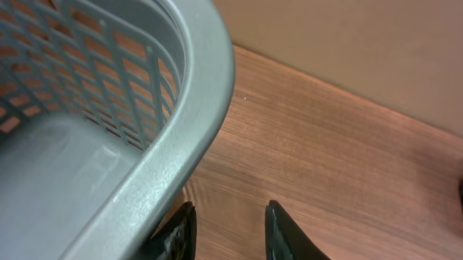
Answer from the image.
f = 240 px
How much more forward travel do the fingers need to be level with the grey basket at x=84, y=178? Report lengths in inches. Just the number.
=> 6.5
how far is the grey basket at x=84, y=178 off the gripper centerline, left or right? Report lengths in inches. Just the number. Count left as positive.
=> 7.3
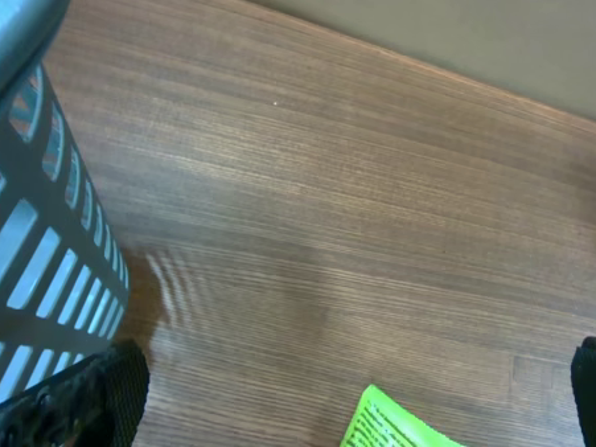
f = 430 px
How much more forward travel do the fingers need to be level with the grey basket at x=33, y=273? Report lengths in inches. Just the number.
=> 2.2
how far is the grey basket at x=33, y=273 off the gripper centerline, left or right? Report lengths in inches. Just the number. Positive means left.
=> 4.6
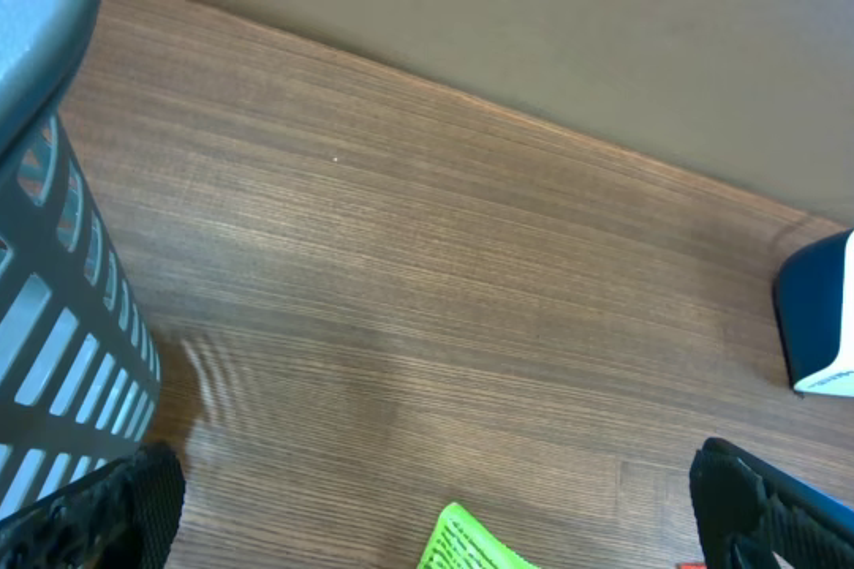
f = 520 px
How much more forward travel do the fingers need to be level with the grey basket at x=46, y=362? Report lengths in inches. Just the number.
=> 2.2
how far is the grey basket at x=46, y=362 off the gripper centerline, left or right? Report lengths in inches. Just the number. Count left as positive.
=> 4.6
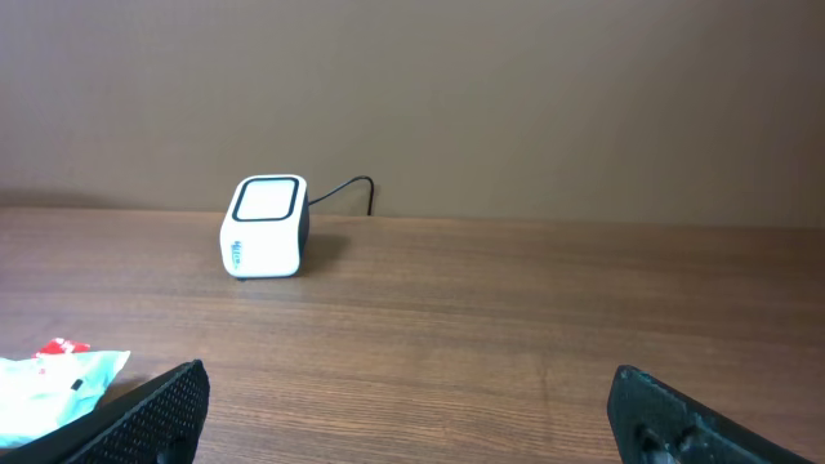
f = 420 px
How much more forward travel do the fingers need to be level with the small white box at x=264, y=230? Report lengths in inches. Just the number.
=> 14.0
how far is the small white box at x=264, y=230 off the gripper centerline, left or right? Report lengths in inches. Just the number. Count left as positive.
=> 6.5
